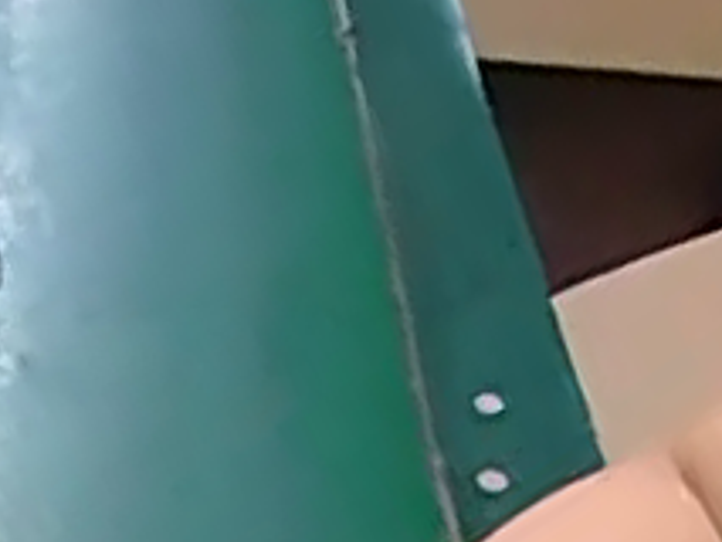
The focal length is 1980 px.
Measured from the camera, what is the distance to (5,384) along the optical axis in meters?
0.58

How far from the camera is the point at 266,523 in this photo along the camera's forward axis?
1.911ft

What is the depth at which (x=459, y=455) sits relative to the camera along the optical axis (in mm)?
589

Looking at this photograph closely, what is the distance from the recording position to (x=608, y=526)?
1.242ft

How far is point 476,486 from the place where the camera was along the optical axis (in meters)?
0.58

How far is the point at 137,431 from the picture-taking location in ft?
1.92

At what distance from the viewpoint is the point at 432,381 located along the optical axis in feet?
2.02

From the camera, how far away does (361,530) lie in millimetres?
600
